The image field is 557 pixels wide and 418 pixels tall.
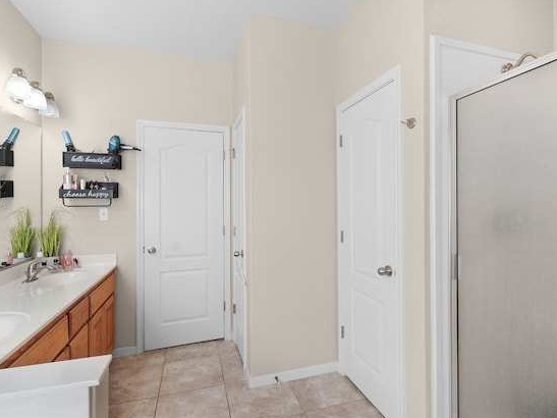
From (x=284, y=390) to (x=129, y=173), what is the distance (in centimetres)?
221

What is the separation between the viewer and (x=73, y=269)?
2.49m

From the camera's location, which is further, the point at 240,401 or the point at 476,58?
the point at 240,401

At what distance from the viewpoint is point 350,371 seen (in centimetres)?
226

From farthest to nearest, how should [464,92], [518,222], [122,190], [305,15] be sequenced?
[122,190], [305,15], [464,92], [518,222]

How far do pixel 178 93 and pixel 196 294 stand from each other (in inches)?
75.9

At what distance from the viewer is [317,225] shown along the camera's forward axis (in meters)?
2.38

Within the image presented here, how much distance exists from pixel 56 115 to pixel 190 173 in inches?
44.9

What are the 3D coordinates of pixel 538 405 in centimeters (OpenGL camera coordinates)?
(93, -70, -106)

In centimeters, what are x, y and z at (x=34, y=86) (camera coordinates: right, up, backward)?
(-182, 92, -227)

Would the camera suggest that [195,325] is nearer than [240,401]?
No

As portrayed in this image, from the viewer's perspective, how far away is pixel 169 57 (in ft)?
9.27

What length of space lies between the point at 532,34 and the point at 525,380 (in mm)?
1838

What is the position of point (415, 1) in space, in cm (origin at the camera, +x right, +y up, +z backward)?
(70, 105, -151)

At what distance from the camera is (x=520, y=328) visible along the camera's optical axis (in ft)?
3.71

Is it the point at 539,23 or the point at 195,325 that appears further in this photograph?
the point at 195,325

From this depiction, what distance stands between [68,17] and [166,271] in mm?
2173

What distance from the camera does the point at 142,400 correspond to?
210cm

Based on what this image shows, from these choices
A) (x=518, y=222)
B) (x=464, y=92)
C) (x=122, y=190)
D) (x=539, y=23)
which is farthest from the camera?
(x=122, y=190)

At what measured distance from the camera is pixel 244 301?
235cm

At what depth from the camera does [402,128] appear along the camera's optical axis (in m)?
1.64

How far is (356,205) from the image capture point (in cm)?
212

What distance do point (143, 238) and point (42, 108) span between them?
1260 millimetres
